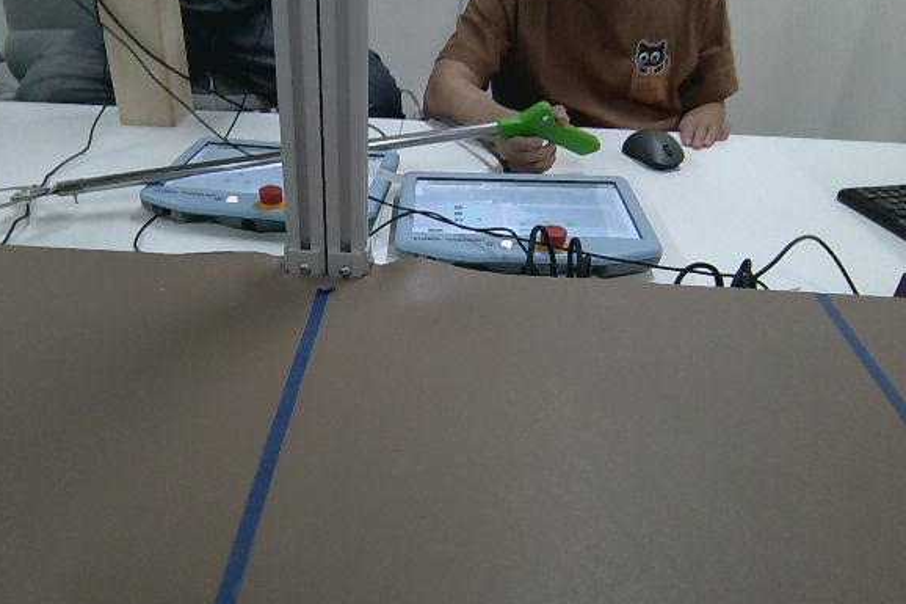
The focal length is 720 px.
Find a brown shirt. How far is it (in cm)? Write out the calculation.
Location: (632, 60)
Opposite edges: (458, 22), (729, 32)
Span in the image = sqrt((729 - 458)^2 + (32 - 22)^2) = 271 px
Actual span ≈ 51.4 cm
Distance from the camera = focal length * actual span / span in the image = 720 * 51.4 / 271 = 136.6 cm
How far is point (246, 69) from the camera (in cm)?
142.0
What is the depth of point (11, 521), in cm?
37.4
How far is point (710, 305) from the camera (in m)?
0.57
